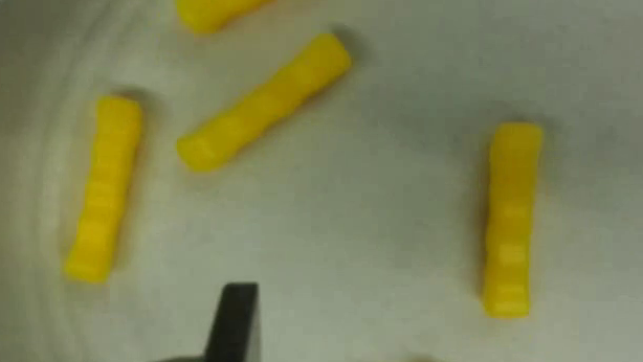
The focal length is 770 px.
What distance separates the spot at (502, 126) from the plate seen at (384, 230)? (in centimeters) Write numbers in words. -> Four centimetres.
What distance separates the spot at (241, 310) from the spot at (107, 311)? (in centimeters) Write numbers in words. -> Ten centimetres.
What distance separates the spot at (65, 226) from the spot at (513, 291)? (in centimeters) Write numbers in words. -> Thirteen centimetres.
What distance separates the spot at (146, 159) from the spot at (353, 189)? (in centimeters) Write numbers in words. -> Six centimetres.
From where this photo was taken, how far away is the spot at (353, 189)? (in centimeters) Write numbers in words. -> Twenty-two centimetres.
